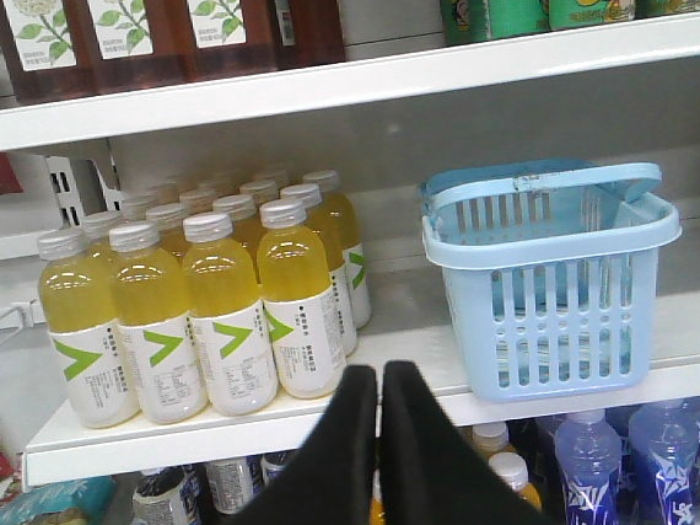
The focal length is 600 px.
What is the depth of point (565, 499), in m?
0.69
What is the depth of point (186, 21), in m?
0.49
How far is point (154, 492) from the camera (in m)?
0.68
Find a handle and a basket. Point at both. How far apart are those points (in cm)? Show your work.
Handle: at (609, 180), depth ≈ 45.2 cm
Basket: at (547, 256), depth ≈ 45.0 cm
Difference across the image ≈ 7.3 cm
Depth difference = 45.2 - 45.0 = 0.2 cm
Distance = sqrt(difference across the image^2 + depth difference^2) = sqrt(7.3^2 + 0.2^2) = 7.3 cm
